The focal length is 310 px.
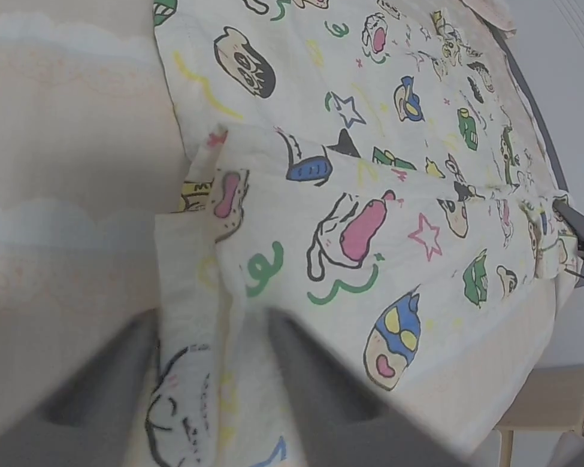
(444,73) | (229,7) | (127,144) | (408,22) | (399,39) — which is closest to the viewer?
(127,144)

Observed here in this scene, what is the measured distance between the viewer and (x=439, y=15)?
0.387 m

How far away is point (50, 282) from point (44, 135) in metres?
0.049

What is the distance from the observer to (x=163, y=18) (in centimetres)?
10.7

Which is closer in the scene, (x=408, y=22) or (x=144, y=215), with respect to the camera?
(x=144, y=215)

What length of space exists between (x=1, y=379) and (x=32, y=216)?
0.165 feet

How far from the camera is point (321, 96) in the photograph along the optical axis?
149mm

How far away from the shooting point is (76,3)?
8.6 centimetres

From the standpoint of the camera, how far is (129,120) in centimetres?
9.8

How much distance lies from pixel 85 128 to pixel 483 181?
0.351m

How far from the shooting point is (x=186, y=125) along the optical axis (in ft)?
0.358

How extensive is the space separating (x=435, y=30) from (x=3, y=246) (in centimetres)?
53.1

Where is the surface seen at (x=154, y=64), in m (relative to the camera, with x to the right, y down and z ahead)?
(-0.055, -0.069, 0.107)

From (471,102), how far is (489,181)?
12.9 cm

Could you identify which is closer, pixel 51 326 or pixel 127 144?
pixel 51 326

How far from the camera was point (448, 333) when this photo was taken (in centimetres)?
20.9

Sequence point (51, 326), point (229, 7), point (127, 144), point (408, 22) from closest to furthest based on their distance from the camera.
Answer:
1. point (51, 326)
2. point (127, 144)
3. point (229, 7)
4. point (408, 22)

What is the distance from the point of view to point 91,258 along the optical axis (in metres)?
0.085

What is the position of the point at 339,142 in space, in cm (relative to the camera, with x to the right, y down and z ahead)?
(2.5, -4.5, 15.6)

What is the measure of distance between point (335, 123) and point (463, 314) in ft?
0.548

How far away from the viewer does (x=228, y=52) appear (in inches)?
4.85

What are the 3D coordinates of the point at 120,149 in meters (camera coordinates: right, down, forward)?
(-0.059, -0.028, 0.094)

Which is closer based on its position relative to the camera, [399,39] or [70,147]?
[70,147]
